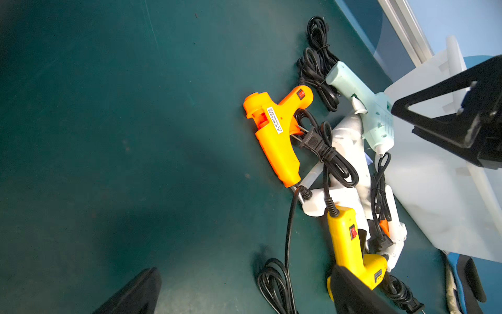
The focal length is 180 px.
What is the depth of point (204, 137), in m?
0.159
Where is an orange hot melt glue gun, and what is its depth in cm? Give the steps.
Pixel: (272, 117)
Edge pixels: (278, 103), (291, 185)
Apparent size = √((291 - 278)² + (185 - 103)²) = 83 px
Real size ≈ 8.2 cm
Depth = focal length × real size / apparent size = 180 × 8.2 / 83 = 17.8 cm
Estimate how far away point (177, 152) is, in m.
0.144
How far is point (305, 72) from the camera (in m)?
0.244
